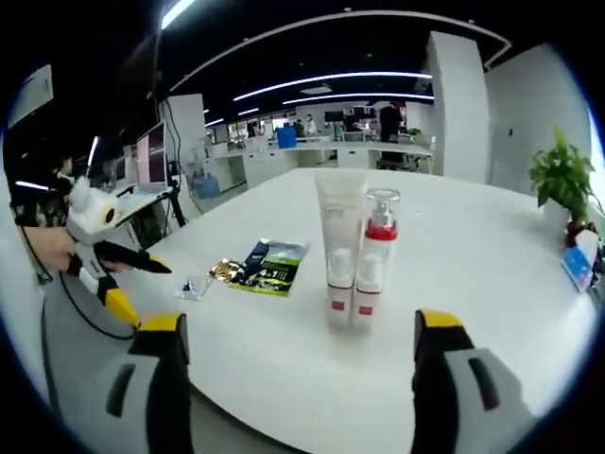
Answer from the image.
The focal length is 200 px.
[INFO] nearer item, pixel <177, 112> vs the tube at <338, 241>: the tube at <338, 241>
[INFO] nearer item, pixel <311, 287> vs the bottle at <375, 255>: the bottle at <375, 255>
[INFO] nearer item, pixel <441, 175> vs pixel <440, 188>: pixel <440, 188>
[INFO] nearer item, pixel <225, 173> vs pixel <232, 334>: pixel <232, 334>
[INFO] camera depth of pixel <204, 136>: 3469 mm
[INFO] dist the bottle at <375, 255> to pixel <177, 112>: 4564 mm
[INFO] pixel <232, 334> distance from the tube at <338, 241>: 194 mm
